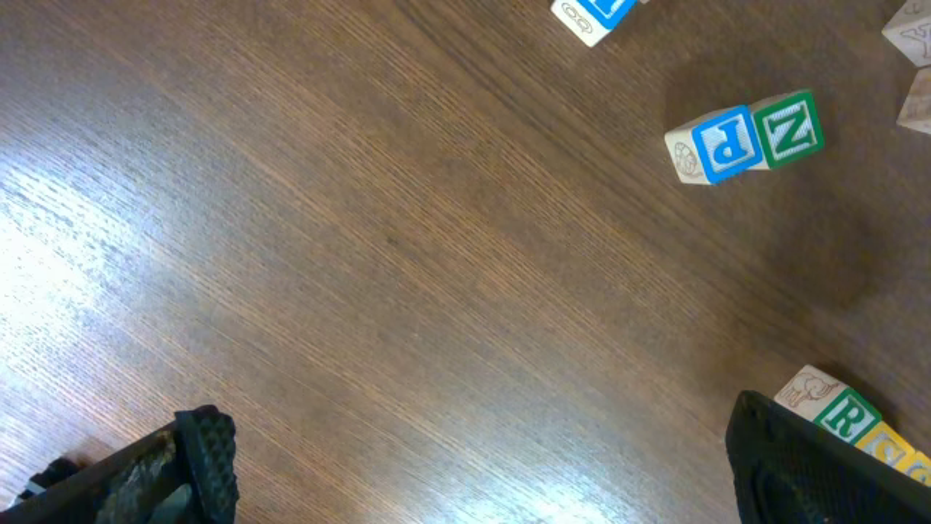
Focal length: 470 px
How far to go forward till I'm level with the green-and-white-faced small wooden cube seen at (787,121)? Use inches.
6.5 in
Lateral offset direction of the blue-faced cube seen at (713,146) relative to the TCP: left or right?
right
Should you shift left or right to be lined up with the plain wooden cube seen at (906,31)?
right
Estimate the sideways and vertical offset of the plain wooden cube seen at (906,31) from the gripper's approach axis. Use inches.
right: 9.1 in; up: 2.9 in
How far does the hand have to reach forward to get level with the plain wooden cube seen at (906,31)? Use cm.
20.2 cm
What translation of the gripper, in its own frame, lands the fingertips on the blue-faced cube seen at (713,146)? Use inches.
right: 4.8 in; up: 0.9 in; forward: 6.3 in
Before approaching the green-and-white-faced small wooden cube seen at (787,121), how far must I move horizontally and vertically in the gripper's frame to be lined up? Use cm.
right: 15.7 cm; up: 3.4 cm
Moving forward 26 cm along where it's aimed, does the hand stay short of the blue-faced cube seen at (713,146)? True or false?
false
